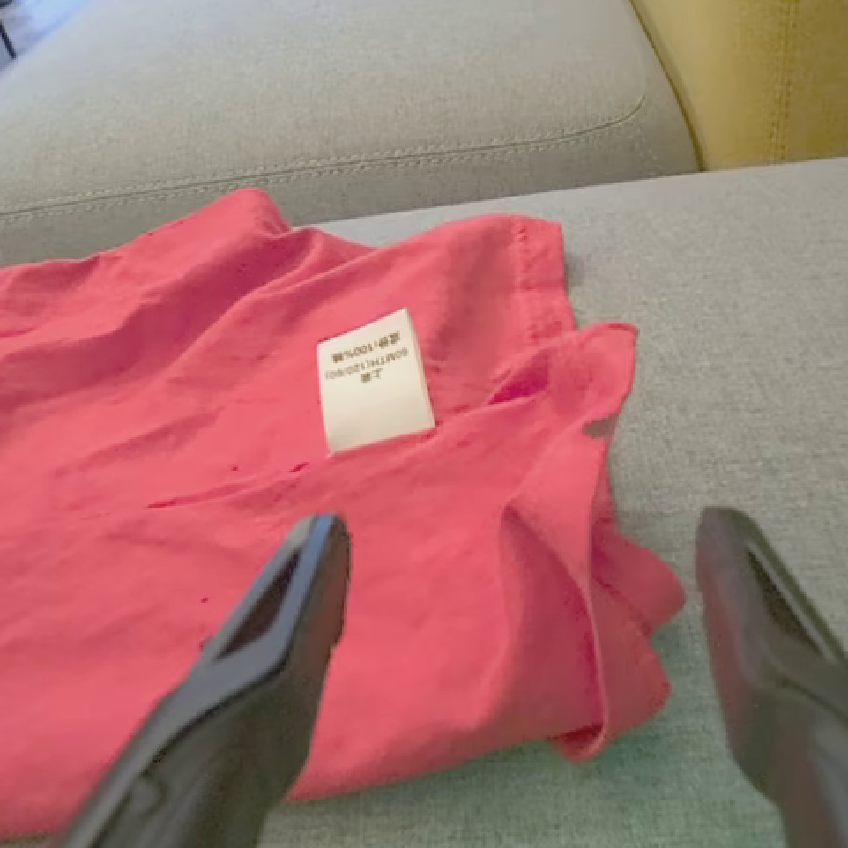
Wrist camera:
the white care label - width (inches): 1.0
